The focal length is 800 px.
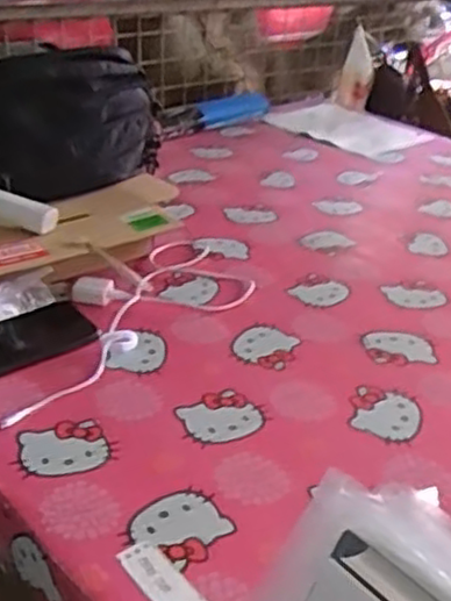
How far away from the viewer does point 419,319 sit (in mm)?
980

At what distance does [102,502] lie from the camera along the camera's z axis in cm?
67.2

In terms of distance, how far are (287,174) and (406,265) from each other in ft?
1.192

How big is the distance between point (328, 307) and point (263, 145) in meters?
0.659

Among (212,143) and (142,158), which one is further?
(212,143)

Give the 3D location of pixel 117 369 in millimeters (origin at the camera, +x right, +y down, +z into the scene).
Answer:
(-114, 73, 849)

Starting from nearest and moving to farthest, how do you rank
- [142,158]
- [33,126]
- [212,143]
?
[33,126] → [142,158] → [212,143]

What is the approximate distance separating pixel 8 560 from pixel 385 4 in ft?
6.018

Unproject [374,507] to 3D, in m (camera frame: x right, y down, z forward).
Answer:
(0.082, 0.113, 0.438)

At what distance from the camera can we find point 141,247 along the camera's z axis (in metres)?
1.051

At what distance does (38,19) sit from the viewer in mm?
1469

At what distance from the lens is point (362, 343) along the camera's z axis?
3.005 feet

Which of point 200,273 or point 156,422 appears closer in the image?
point 156,422

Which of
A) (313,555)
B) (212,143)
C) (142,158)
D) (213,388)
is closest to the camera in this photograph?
(313,555)

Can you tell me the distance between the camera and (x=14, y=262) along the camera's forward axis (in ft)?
2.923

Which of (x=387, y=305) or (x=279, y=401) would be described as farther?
(x=387, y=305)

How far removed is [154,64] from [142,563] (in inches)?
48.08

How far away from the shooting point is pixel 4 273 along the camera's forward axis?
88.0 cm

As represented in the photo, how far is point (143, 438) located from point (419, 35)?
1702 millimetres

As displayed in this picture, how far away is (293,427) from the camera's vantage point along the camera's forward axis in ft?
2.523

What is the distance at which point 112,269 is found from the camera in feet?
3.255

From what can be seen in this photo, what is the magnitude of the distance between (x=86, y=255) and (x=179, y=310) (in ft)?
0.429

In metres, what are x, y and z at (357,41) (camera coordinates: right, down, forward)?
(0.312, -0.612, 1.878)
